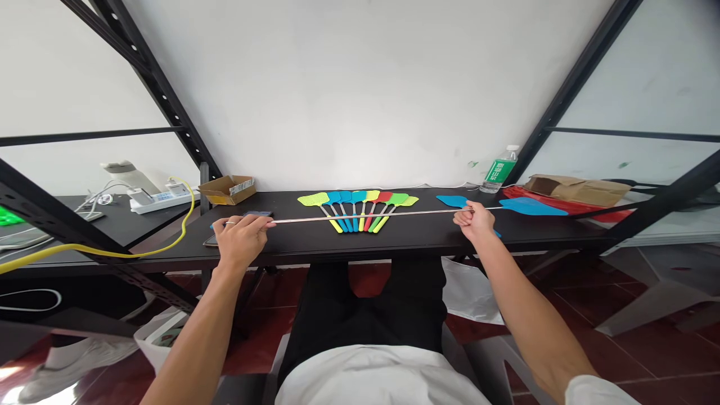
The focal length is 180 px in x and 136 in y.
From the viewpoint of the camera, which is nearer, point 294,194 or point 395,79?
point 395,79

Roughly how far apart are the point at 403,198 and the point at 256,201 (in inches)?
20.81

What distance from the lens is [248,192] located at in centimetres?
66.4

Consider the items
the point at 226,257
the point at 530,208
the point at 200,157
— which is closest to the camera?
the point at 226,257

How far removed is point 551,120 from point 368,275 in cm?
111.0

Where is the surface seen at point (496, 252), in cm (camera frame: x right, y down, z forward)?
(25.9, 12.9, 35.1)

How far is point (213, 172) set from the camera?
62.0 centimetres

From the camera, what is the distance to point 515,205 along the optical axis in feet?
1.41

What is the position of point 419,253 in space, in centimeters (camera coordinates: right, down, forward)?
(14.7, 17.7, 47.6)

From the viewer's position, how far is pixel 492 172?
2.176 feet

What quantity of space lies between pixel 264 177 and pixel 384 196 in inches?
18.04

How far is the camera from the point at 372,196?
649 millimetres

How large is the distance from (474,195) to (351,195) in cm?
48.6

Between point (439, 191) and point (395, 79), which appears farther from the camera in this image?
point (439, 191)

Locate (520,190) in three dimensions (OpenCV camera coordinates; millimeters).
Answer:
(542, -56, 618)

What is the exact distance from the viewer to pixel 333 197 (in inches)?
25.29

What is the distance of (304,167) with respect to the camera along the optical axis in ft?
2.15

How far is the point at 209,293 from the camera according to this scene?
0.29 metres

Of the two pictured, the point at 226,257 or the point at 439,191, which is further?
the point at 439,191

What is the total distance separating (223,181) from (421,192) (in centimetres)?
74.9

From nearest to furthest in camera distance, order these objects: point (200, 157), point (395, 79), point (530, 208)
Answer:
1. point (530, 208)
2. point (395, 79)
3. point (200, 157)

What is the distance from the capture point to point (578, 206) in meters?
0.53

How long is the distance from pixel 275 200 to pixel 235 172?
0.21 meters
